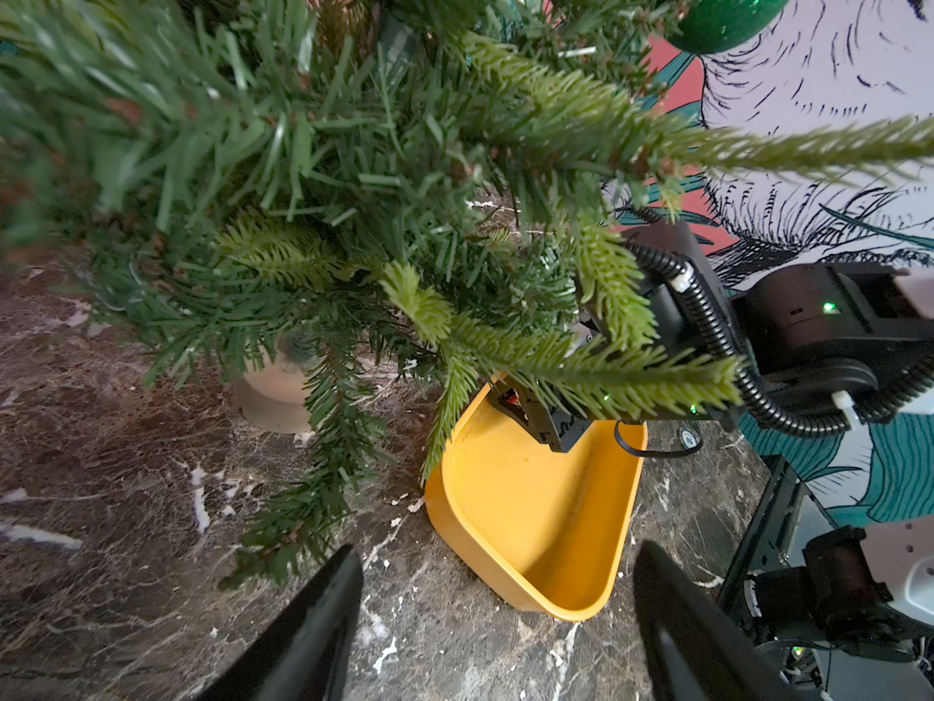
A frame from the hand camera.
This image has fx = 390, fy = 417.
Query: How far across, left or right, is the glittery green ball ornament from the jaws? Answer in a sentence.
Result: The side-to-side move that centers the gripper on the glittery green ball ornament is 0.088 metres to the right.
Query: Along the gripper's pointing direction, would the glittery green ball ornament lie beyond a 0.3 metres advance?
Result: No.
